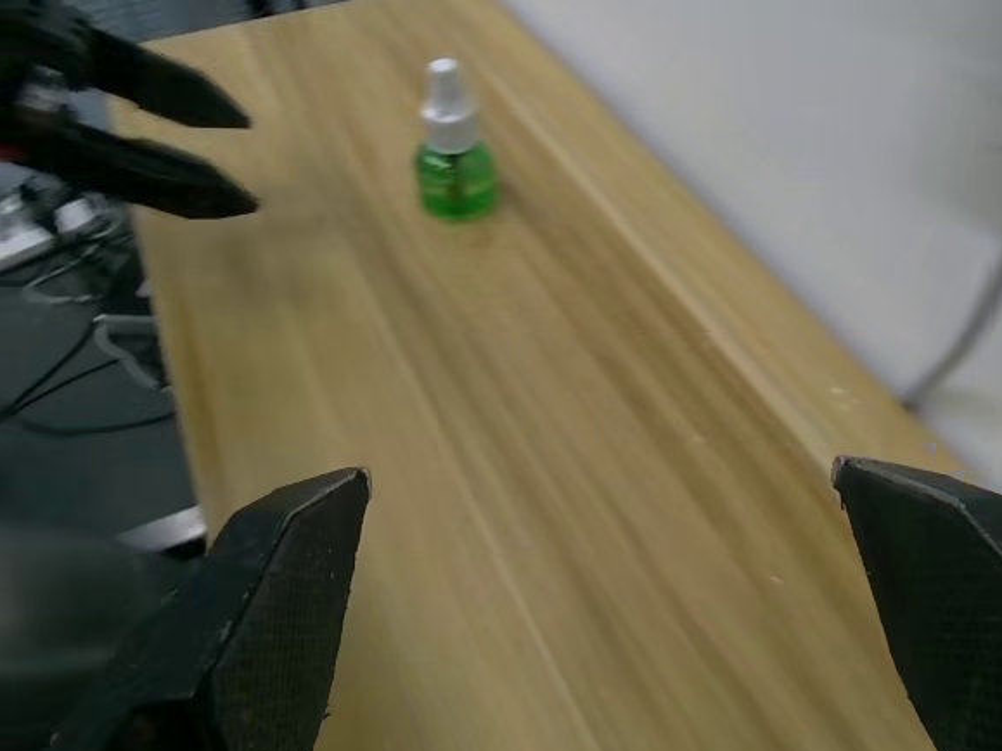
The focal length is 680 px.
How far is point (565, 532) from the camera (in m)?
0.267
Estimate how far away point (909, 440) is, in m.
0.289
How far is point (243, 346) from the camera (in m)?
0.320
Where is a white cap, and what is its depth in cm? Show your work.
Pixel: (450, 108)
Endpoints: (423, 108), (473, 102)
Size in pixels = sqrt((473 - 423)**2 + (108 - 102)**2) = 50 px
Real size ~ 2.5 cm
Distance from the camera = focal length * real size / size in pixels = 680 * 2.5 / 50 = 34.0 cm
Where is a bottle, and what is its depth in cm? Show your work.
Pixel: (454, 165)
Endpoints: (433, 61), (465, 219)
Size in pixels = sqrt((465 - 433)**2 + (219 - 61)**2) = 161 px
Real size ~ 7.8 cm
Distance from the camera = focal length * real size / size in pixels = 680 * 7.8 / 161 = 32.9 cm
